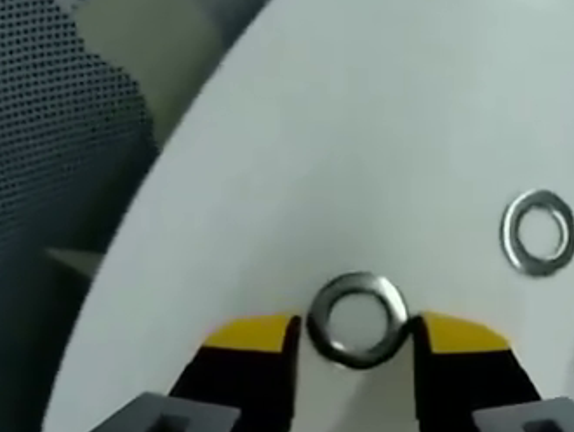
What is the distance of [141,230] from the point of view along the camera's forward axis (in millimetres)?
154

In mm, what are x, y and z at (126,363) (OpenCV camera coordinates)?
(-70, 65, 140)

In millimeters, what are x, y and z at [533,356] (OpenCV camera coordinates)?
(91, 59, 113)

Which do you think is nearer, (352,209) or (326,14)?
(352,209)

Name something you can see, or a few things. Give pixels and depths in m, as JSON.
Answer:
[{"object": "loose washer", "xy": [540, 229], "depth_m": 0.124}]

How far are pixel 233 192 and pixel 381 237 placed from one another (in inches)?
2.43

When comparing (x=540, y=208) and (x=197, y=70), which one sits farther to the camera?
(x=197, y=70)

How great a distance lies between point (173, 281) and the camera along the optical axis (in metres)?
0.146

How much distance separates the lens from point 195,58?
7.33 inches

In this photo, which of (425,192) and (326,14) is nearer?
(425,192)

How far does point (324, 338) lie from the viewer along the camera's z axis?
0.421ft

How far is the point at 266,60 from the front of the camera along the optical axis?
0.541 ft

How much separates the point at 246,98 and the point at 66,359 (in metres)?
0.153

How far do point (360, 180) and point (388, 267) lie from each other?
0.118ft

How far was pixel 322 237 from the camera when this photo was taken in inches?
5.50

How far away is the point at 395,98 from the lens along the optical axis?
149 mm

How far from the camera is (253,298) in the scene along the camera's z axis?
0.454ft

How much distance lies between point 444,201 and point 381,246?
0.101 feet
